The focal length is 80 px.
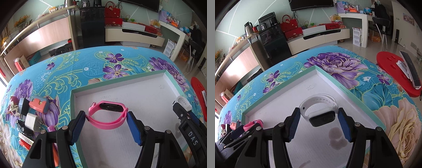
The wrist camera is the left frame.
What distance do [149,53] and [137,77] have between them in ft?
0.702

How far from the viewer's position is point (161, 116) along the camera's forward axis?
0.149 meters

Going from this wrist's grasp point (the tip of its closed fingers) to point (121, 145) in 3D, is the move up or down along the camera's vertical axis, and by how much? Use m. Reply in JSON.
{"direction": "down", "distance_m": 0.068}

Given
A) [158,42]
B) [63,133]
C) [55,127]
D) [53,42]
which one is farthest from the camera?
[158,42]

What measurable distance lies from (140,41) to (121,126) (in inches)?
59.39

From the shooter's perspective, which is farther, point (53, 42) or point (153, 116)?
point (53, 42)

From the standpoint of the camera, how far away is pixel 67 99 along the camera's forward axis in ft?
0.593

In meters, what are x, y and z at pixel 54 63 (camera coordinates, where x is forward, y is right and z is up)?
(0.252, -0.200, 0.108)

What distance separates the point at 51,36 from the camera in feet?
2.745

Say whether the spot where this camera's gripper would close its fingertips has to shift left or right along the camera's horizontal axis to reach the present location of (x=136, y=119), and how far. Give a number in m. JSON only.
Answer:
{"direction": "right", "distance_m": 0.038}

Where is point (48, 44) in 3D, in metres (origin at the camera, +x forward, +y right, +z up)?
(0.932, -0.971, 0.796)

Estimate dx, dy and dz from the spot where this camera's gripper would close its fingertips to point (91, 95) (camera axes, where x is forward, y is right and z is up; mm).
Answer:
(53, -30, 25)

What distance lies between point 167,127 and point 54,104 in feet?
0.947

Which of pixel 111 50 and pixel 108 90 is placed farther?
pixel 111 50

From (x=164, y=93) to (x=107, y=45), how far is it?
127.3 cm

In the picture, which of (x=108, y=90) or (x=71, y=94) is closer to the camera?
(x=71, y=94)

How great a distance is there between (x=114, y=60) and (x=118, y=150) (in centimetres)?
26.0

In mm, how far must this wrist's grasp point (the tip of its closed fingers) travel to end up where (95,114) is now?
37

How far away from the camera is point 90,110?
12.2 centimetres

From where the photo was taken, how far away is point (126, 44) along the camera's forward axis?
121.8 centimetres

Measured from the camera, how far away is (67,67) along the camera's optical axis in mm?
239

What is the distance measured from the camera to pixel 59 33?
0.846m

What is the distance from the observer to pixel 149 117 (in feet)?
0.491

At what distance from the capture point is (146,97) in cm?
17.8

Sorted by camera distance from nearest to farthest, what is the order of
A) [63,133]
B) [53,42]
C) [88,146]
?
[63,133] < [88,146] < [53,42]

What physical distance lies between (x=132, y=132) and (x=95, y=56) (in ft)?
0.860

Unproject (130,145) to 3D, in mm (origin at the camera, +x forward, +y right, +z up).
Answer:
(120, 50, -104)
